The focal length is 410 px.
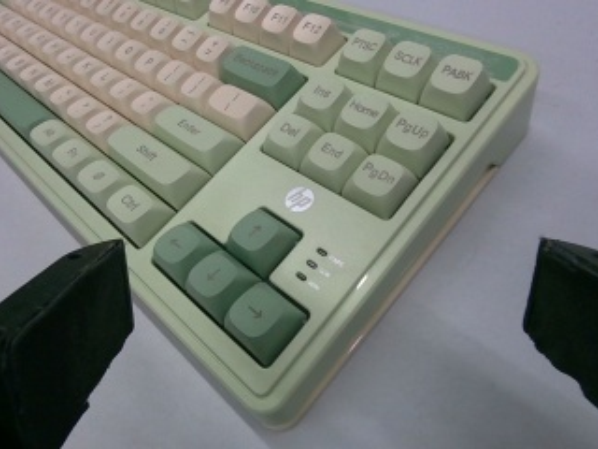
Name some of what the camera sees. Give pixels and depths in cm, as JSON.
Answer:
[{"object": "keyboard", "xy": [268, 188], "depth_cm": 14.3}]

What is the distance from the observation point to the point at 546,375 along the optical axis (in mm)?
118

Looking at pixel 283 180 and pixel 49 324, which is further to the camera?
pixel 283 180

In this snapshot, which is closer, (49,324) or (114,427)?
(49,324)

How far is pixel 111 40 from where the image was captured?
21.1 centimetres

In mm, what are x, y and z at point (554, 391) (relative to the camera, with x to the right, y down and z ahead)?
(72, 47, 115)

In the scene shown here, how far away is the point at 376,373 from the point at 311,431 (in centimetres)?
2.6

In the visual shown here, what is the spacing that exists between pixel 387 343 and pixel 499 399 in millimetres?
34

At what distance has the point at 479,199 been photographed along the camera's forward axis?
15.4cm

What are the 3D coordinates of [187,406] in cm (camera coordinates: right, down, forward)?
(-3.6, 5.9, 13.0)

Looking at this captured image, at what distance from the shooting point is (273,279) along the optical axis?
0.124 m

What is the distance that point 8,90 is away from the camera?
8.16 inches

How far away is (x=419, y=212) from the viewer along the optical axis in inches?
4.98

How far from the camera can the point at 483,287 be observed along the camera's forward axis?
0.136m

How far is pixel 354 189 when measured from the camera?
130mm

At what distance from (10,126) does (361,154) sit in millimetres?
180

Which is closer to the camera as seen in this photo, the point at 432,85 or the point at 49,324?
the point at 49,324
